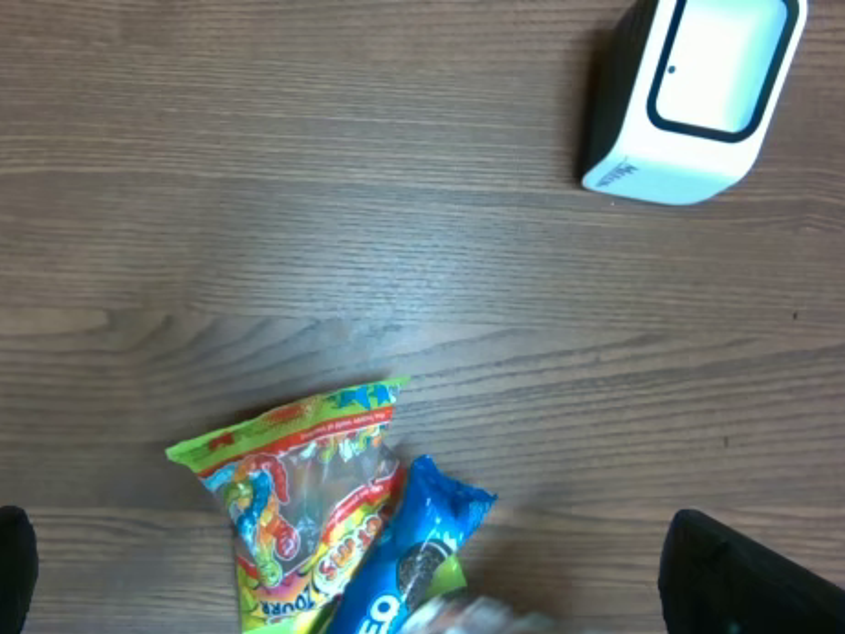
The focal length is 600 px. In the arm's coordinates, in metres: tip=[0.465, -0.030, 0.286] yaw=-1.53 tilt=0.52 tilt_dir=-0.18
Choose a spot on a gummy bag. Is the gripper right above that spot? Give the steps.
Gummy bag: pixel (297, 470)
Where the gripper would land: (282, 410)
Error right in the image ≈ 0.008 m
Error up in the image ≈ -0.031 m
Image right, in the arm's axes = (cos(yaw), sin(yaw)) = (cos(-1.53), sin(-1.53)) = (0.041, -0.999)
Image up, in the arm's axes = (-sin(yaw), cos(yaw)) = (0.999, 0.041)
Move = error right · image right + error up · image up = 0.008 · (0.041, -0.999) + (-0.031) · (0.999, 0.041) = (-0.031, -0.009) m
Goal = tip + move = (0.465, -0.030) + (-0.031, -0.009) = (0.434, -0.039) m
Length of the move = √((-0.031)² + (-0.009)²) = 0.032 m
Lined up (within 0.02 m)? 0.032 ≥ 0.02, so no
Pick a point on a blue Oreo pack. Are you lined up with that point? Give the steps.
Blue Oreo pack: pixel (437, 521)
Where the gripper would land: (282, 410)
Error right in the image ≈ 0.088 m
Error up in the image ≈ -0.062 m
Image right, in the arm's axes = (cos(yaw), sin(yaw)) = (cos(-1.53), sin(-1.53)) = (0.041, -0.999)
Image up, in the arm's axes = (-sin(yaw), cos(yaw)) = (0.999, 0.041)
Move = error right · image right + error up · image up = 0.088 · (0.041, -0.999) + (-0.062) · (0.999, 0.041) = (-0.058, -0.090) m
Goal = tip + move = (0.465, -0.030) + (-0.058, -0.090) = (0.407, -0.120) m
Length of the move = √((-0.058)² + (-0.090)²) = 0.107 m
Lined up (within 0.02 m)? 0.107 ≥ 0.02, so no
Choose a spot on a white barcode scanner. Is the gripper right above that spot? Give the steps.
White barcode scanner: pixel (701, 52)
Where the gripper would land: (282, 410)
Error right in the image ≈ 0.234 m
Error up in the image ≈ 0.209 m
Image right, in the arm's axes = (cos(yaw), sin(yaw)) = (cos(-1.53), sin(-1.53)) = (0.041, -0.999)
Image up, in the arm's axes = (-sin(yaw), cos(yaw)) = (0.999, 0.041)
Move = error right · image right + error up · image up = 0.234 · (0.041, -0.999) + 0.209 · (0.999, 0.041) = (0.218, -0.225) m
Goal = tip + move = (0.465, -0.030) + (0.218, -0.225) = (0.683, -0.255) m
Length of the move = √(0.218² + (-0.225)²) = 0.313 m
Lined up (within 0.02 m)? 0.313 ≥ 0.02, so no
